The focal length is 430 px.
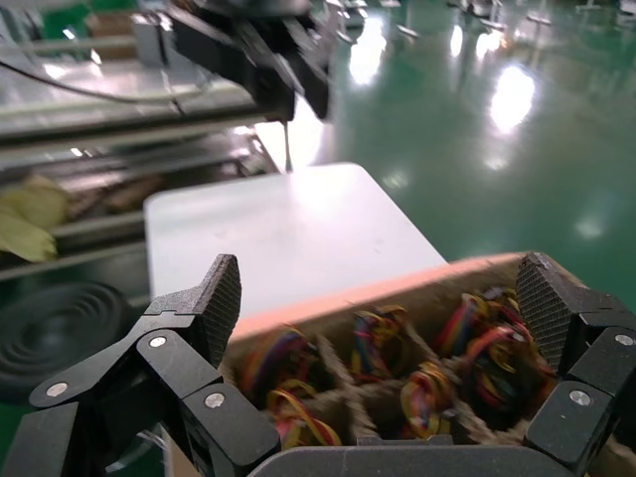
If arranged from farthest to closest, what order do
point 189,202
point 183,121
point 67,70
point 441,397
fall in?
point 67,70
point 183,121
point 189,202
point 441,397

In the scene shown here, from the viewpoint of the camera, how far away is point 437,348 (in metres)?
0.42

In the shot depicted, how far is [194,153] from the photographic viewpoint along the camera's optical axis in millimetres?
1850

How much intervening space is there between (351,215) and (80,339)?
0.67m

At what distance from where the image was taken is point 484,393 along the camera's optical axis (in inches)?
15.20

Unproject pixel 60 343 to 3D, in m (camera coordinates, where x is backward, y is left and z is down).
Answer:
(-0.996, 0.571, 0.233)

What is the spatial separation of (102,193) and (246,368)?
4.806ft

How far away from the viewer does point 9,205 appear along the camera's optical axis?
138.0 cm

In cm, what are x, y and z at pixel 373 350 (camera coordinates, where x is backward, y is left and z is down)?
(-40.2, -5.2, 10.5)

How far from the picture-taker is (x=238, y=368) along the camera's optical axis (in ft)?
1.33

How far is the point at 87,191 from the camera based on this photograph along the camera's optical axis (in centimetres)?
164.9

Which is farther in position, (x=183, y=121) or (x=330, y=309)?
(x=183, y=121)

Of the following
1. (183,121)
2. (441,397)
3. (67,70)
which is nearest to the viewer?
(441,397)

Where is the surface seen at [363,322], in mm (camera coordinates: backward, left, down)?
(-411, -44, 80)

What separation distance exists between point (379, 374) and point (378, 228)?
0.59 meters

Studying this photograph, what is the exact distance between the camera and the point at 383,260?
2.869ft

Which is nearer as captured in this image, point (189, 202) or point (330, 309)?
point (330, 309)

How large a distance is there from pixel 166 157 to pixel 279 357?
162.4 cm

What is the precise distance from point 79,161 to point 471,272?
1.80 m

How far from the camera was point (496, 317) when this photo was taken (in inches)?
16.55

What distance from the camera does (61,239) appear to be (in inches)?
55.42

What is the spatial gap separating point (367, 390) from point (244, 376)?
0.364 ft

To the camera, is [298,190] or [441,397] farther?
[298,190]
